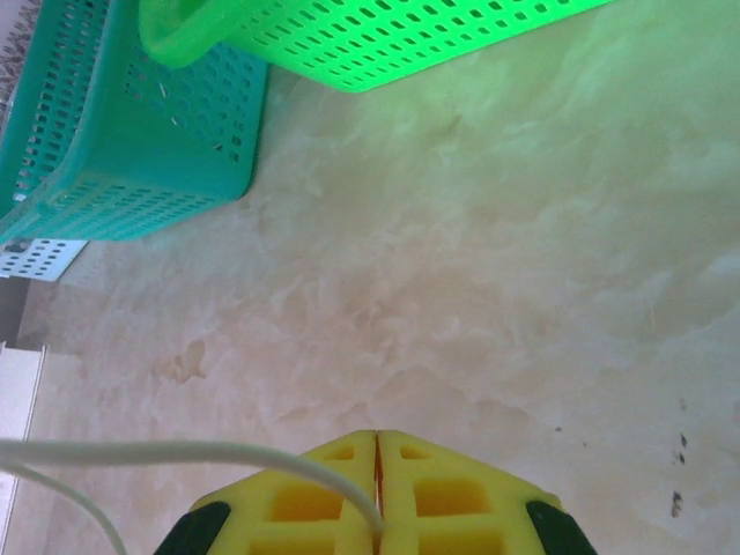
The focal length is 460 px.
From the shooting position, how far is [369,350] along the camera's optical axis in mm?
197

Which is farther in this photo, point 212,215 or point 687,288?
point 212,215

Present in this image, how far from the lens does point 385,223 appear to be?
0.208 metres

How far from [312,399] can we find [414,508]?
6.11 inches

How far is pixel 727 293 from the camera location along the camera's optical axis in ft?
0.389

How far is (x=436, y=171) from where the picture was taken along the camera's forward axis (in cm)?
19.5

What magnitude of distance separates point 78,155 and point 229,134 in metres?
0.097

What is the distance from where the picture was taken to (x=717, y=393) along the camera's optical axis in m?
0.115

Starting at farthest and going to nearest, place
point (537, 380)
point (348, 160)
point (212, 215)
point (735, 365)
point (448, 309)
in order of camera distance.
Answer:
1. point (212, 215)
2. point (348, 160)
3. point (448, 309)
4. point (537, 380)
5. point (735, 365)

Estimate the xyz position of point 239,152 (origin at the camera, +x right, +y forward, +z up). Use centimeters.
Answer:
(-8.1, 28.2, 8.1)

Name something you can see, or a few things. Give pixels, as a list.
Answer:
- white strand [150,449]

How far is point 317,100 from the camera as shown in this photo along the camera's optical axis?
0.877 feet

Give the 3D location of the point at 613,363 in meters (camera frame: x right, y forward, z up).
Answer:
(0.071, 0.133, -0.024)

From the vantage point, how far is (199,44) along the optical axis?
0.158 metres

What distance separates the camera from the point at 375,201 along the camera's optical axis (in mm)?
216

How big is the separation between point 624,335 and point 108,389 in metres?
0.394

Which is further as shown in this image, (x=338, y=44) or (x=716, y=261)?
(x=338, y=44)

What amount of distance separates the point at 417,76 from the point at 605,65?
0.087 metres
